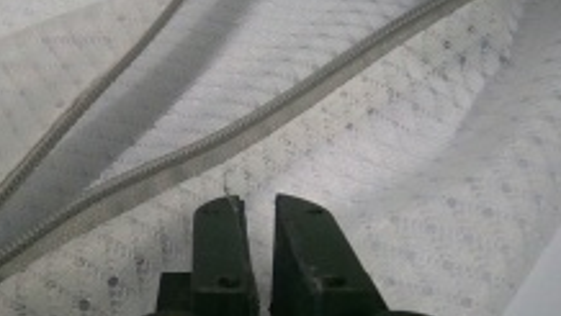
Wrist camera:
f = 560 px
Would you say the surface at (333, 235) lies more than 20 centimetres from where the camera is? no
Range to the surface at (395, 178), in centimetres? 11.4 centimetres
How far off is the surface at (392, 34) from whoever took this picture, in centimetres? 13.7 centimetres
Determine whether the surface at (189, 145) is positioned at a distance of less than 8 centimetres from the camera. no
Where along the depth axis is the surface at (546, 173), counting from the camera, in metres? 0.114 metres
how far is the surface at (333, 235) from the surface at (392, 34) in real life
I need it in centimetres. 6.7 centimetres
